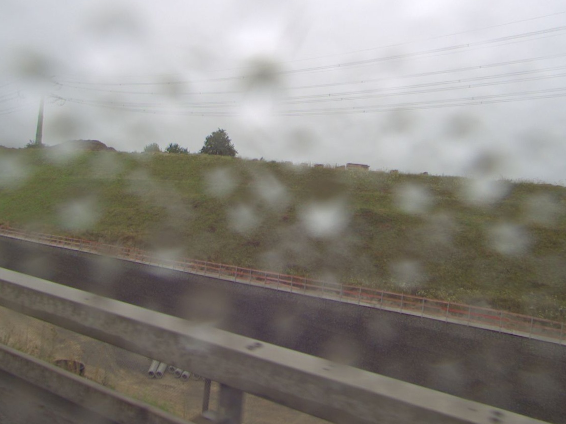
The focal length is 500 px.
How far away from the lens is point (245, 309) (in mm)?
46232

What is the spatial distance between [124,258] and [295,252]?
2029cm

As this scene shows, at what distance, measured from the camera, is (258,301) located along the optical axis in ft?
150

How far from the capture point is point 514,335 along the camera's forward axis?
113 ft

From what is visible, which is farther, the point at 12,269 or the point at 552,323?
the point at 12,269

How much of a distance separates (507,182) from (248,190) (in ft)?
104

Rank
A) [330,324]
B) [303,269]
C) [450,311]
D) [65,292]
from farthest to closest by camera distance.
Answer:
[65,292] > [303,269] > [330,324] > [450,311]

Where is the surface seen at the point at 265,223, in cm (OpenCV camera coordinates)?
(-208, 125, 5823)

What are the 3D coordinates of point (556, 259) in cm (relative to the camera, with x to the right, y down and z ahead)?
(2237, 375, 4135)

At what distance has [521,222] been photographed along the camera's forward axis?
152ft

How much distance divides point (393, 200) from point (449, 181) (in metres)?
9.08

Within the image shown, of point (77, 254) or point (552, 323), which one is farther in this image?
point (77, 254)

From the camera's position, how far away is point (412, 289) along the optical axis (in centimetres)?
4156

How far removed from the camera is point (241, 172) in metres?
77.6

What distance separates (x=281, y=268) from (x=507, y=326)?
2140 centimetres

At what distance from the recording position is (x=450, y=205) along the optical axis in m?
51.8

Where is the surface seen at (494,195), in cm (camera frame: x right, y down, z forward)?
(2297, -170, 5476)

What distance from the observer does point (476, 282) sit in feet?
135

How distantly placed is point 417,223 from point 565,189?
1640 centimetres

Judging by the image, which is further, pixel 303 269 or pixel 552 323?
pixel 303 269

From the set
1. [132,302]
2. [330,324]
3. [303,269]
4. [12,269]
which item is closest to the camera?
[330,324]

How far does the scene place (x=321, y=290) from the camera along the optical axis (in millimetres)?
42260

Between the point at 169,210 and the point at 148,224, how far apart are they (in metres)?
3.57
